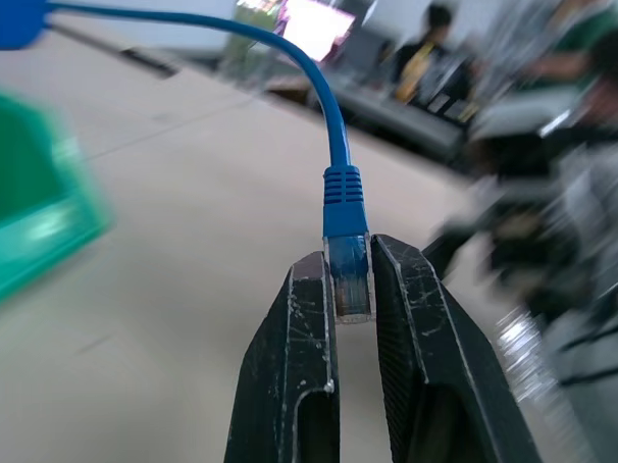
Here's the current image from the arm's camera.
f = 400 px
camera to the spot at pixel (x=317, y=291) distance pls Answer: 7.4 cm
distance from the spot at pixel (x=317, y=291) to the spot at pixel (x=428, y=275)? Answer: 2.1 cm
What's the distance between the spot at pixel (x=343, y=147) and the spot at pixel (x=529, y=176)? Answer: 12.2 cm
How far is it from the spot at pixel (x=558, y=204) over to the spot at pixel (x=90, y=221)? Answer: 23.6 cm
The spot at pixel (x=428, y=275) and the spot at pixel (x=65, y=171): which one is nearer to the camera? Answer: the spot at pixel (x=428, y=275)
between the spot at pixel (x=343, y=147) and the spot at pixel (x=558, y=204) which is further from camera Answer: the spot at pixel (x=558, y=204)
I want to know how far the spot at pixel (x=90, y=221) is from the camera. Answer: 20.9 cm
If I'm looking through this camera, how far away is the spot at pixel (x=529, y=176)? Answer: 19.3 cm
